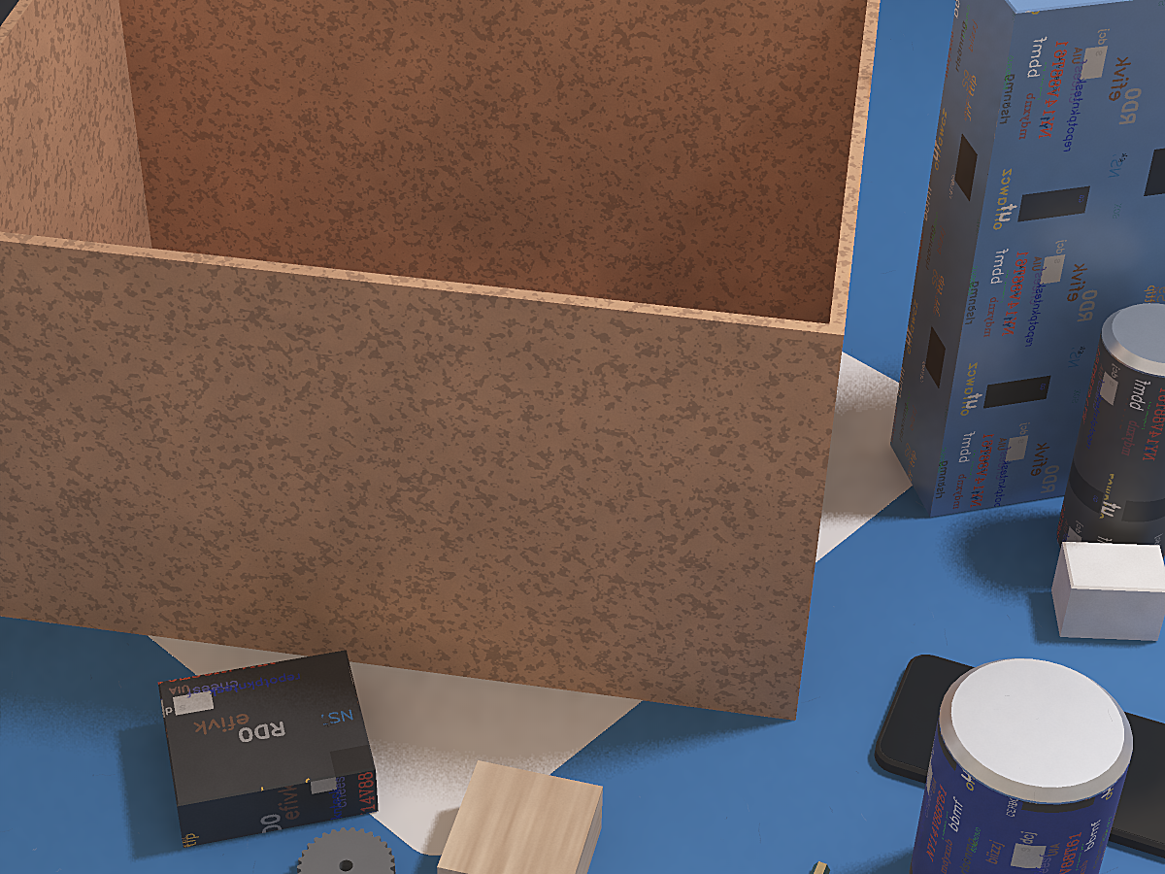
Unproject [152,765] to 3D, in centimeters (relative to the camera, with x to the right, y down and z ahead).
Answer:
(-18.9, 14.4, 94.5)

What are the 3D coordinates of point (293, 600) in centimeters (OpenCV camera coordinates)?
(-13.1, 7.4, 97.4)

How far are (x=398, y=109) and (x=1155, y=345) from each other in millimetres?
419

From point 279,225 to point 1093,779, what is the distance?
1.952 ft

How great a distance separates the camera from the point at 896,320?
3.941 feet

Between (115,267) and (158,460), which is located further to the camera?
(158,460)

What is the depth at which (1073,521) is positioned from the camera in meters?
1.038

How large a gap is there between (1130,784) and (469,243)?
474mm

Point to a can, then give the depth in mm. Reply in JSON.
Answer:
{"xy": [1121, 437], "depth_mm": 988}

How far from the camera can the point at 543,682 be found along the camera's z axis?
3.225 ft

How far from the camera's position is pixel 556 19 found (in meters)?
1.097

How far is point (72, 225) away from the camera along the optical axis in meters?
1.102

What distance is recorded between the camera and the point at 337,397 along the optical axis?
35.11 inches

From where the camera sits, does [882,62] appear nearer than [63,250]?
No

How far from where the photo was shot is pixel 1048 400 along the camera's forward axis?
1045mm

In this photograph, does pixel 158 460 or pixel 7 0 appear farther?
pixel 7 0

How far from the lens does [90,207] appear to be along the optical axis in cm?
112.6

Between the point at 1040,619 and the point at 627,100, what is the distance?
0.340 meters

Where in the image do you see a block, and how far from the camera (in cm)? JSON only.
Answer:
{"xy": [1110, 590], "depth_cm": 99.4}
